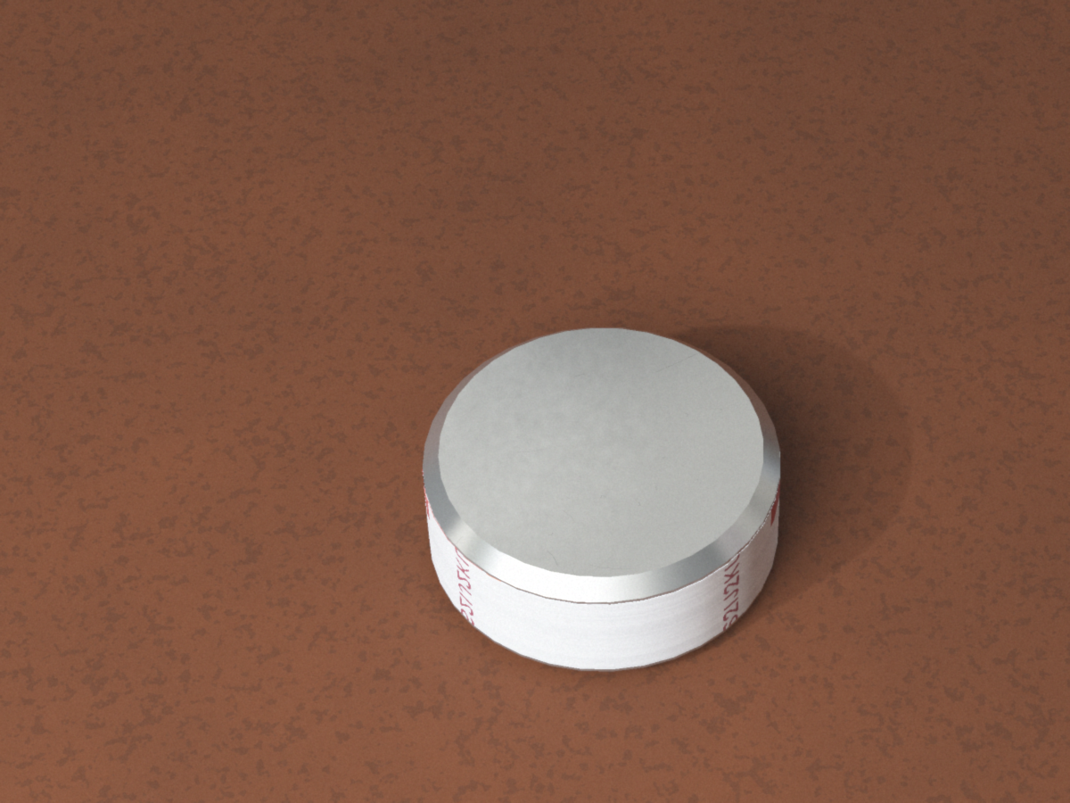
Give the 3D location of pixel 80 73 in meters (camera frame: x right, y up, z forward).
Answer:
(-0.131, 0.094, 0.819)

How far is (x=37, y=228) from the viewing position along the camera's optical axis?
77.8 centimetres

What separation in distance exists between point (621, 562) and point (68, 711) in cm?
13.6

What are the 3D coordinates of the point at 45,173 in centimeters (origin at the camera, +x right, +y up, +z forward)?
(-13.6, 6.3, 79.2)

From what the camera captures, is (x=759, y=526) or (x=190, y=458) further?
(x=190, y=458)

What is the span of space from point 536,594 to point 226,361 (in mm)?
134

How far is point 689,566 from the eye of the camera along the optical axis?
651 millimetres

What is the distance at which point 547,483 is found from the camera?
2.188 feet

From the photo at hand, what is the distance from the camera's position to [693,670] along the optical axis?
67.3cm

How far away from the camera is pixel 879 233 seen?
2.509ft

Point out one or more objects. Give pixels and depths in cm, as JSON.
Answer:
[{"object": "can", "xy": [602, 498], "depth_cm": 66.3}]

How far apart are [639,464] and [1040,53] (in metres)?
0.21

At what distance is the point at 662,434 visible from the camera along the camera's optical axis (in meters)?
0.68

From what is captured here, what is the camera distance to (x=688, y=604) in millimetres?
657

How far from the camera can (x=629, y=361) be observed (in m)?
0.69

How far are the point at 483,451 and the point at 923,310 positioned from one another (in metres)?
0.14

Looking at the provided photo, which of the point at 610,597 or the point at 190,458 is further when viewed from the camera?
the point at 190,458
